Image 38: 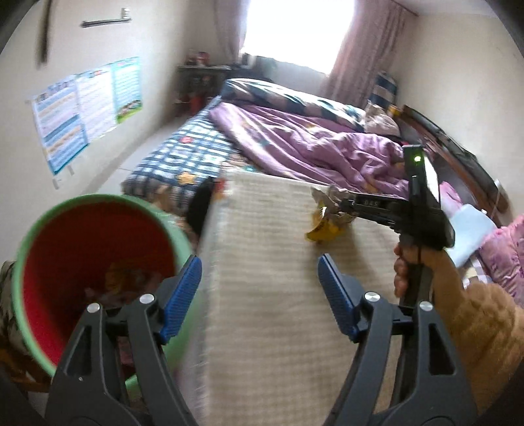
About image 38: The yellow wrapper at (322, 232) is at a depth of 274 millimetres.
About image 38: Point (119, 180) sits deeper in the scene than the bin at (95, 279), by 1161 millimetres.
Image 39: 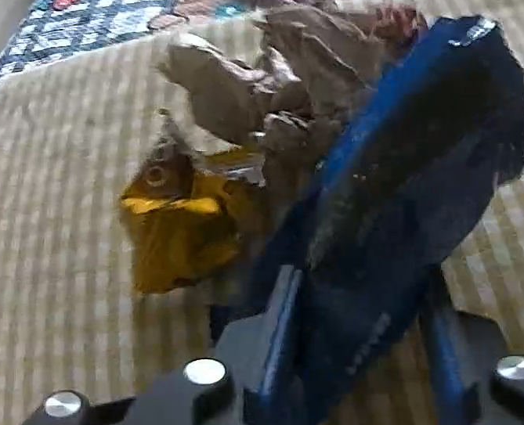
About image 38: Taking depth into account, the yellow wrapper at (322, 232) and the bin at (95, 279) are 378 millimetres apart.
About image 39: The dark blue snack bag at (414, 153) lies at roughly 103 millimetres from the camera.
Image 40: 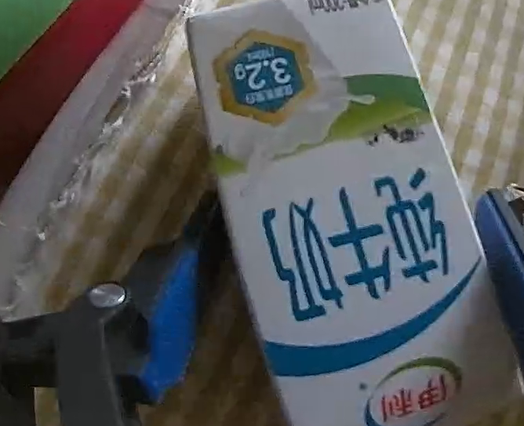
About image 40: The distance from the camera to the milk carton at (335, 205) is 98 millimetres.
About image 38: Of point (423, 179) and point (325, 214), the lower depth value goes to point (423, 179).
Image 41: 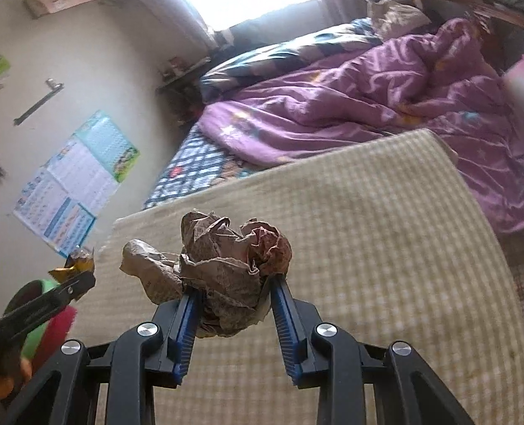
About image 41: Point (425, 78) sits 709 millimetres from the camera.
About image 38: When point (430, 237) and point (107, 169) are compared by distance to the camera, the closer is point (430, 237).
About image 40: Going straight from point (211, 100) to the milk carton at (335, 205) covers 35 millimetres.
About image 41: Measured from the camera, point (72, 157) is 1444 millimetres away.
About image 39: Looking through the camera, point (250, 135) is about 168 millimetres away.
